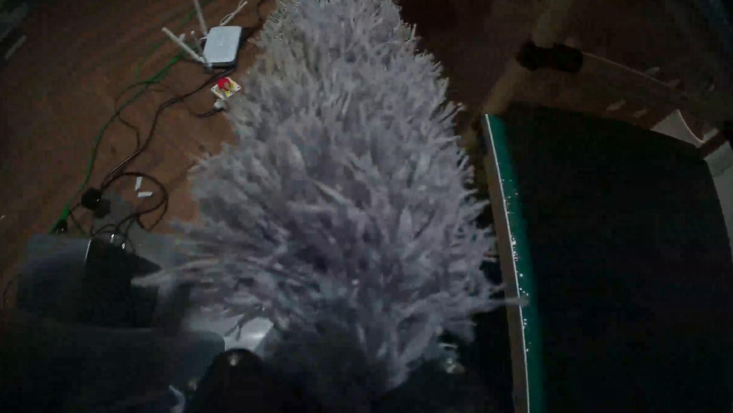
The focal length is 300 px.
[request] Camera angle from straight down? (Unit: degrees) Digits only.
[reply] 25
